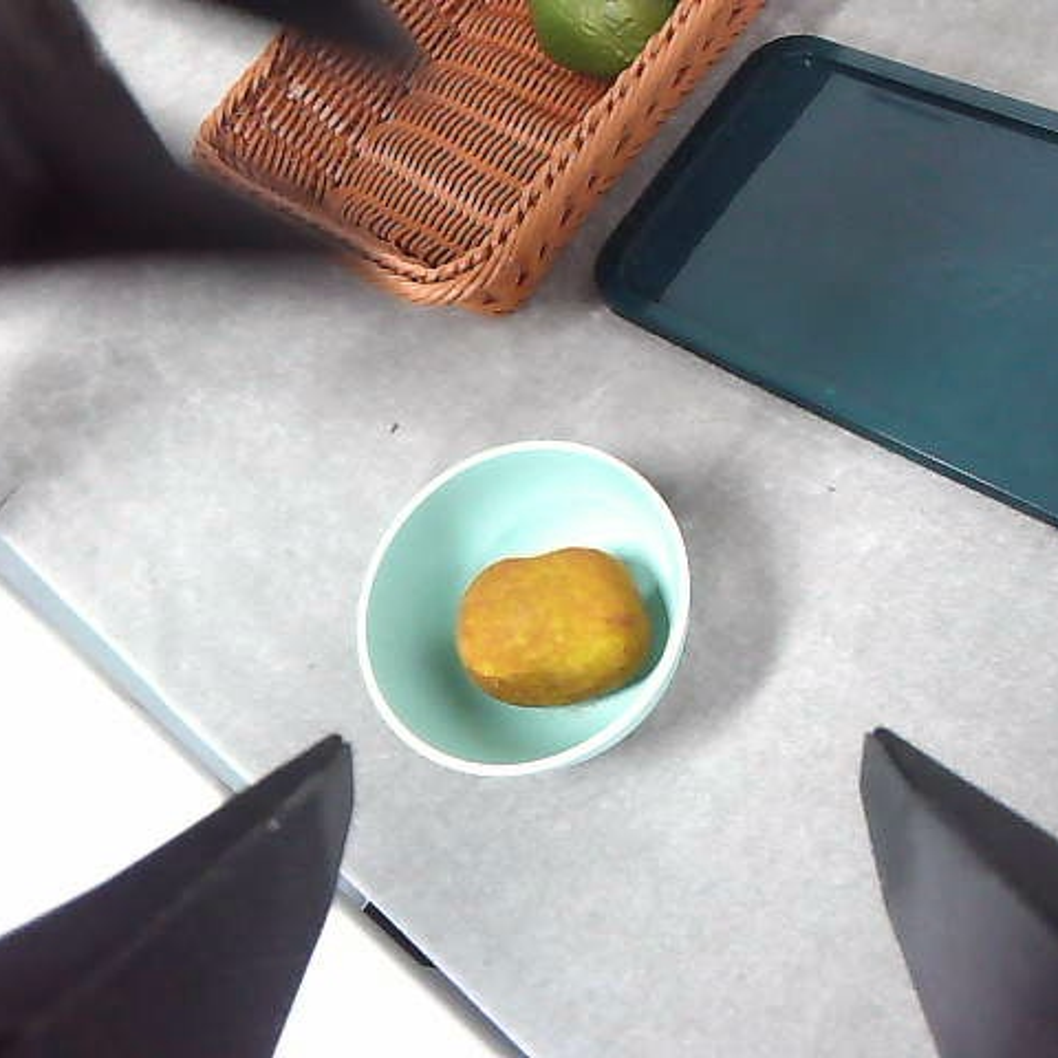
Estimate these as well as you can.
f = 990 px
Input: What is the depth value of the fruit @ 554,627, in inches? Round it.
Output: 14 inches
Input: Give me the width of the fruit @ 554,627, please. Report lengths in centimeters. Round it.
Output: 7 centimeters
